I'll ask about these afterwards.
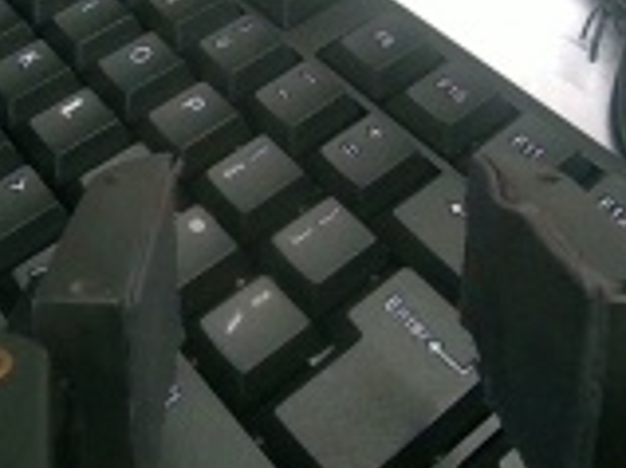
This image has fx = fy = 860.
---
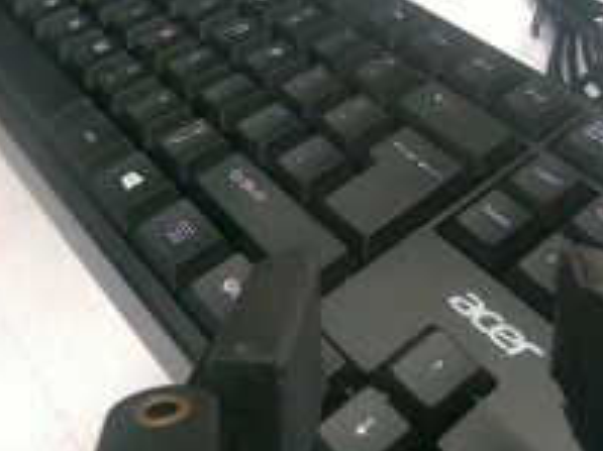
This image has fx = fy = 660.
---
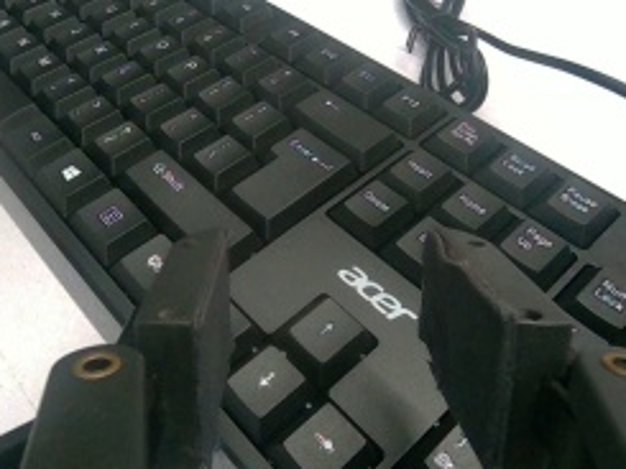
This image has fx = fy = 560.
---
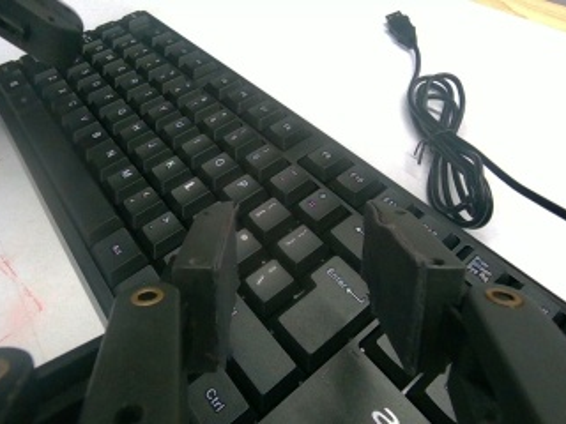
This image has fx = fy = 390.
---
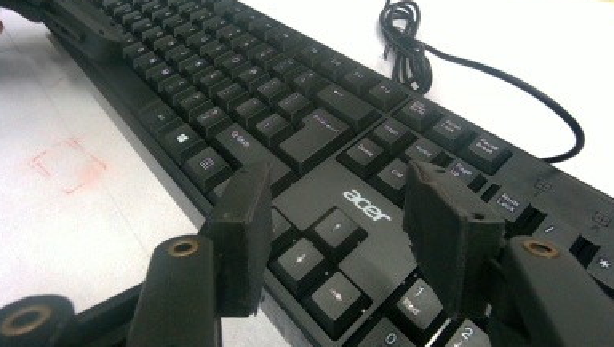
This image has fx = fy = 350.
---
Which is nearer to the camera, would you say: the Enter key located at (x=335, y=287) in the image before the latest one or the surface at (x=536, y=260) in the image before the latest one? Should be the Enter key located at (x=335, y=287) in the image before the latest one.
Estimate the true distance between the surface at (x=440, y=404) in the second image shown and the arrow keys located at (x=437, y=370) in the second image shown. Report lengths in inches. Roughly 0.3 inches.
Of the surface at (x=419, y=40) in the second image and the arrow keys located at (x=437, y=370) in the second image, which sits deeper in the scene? Probably the surface at (x=419, y=40) in the second image.
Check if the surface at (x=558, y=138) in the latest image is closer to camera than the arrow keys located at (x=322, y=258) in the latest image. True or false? false
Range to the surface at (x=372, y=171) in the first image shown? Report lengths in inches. Estimated at 6.1 inches.
